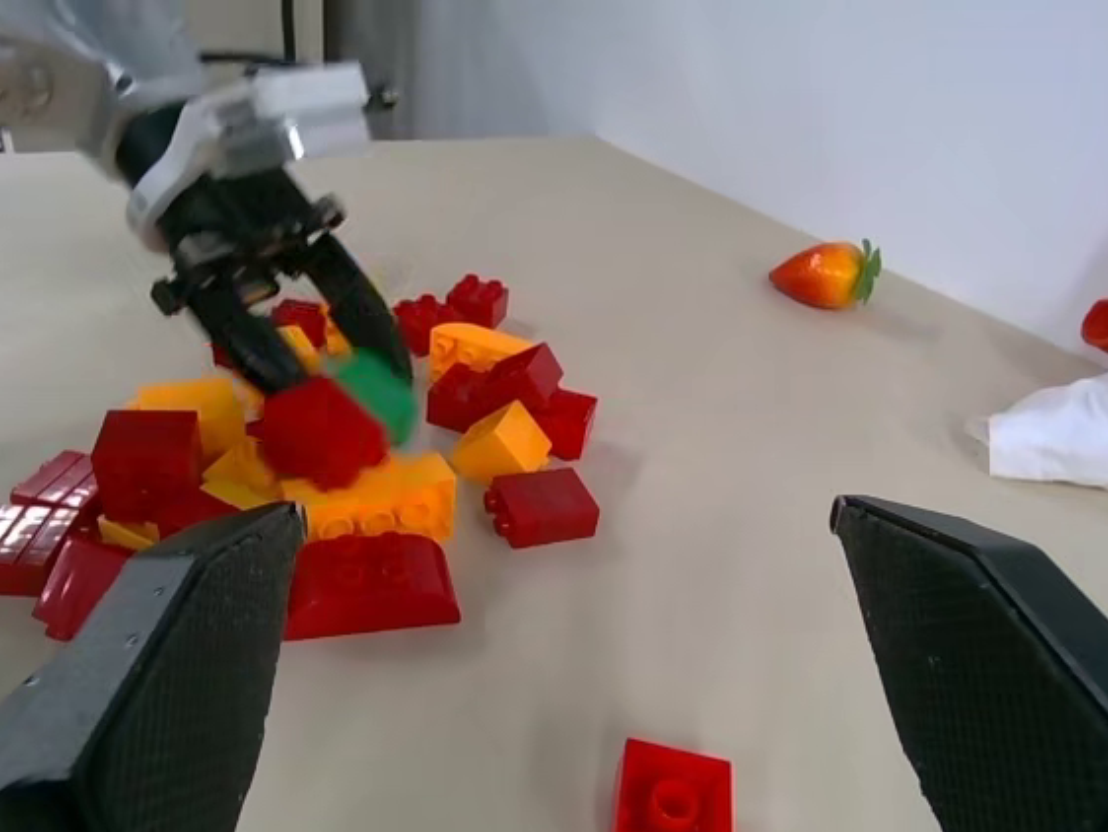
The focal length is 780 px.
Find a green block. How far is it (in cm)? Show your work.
Position in the image: (365, 379)
Opposite edges: (347, 358), (412, 427)
Size in the image = √((412 − 347)² + (427 − 358)²) = 95 px
Real size ≈ 4.2 cm
Depth = focal length × real size / size in the image = 780 × 4.2 / 95 = 34.5 cm
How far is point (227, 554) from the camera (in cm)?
8.0
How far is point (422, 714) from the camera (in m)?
0.25
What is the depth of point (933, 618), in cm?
8.1
